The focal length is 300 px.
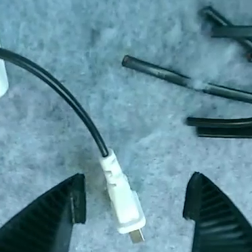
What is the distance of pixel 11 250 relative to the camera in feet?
0.275

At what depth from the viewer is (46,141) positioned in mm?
146

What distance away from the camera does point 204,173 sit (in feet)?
0.582

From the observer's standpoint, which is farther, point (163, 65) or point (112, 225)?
point (112, 225)

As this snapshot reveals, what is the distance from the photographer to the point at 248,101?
159mm

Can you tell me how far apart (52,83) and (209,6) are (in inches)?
3.04

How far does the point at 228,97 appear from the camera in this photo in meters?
0.157

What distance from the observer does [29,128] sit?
14.1 centimetres

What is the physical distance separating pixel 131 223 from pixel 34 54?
0.288 ft

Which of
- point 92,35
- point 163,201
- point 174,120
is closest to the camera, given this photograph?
point 92,35

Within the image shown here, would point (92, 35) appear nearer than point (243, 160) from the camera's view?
Yes

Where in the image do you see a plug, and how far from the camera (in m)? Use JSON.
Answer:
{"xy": [120, 202], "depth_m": 0.141}

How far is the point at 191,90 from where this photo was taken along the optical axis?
15.3 centimetres

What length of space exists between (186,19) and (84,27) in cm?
4.6

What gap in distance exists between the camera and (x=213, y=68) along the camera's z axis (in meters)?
0.151

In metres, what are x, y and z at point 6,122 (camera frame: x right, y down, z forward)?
(-0.054, -0.002, 0.137)

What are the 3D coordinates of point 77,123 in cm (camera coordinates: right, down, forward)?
(-2.3, -0.1, 14.6)

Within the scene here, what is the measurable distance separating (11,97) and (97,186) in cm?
6.5
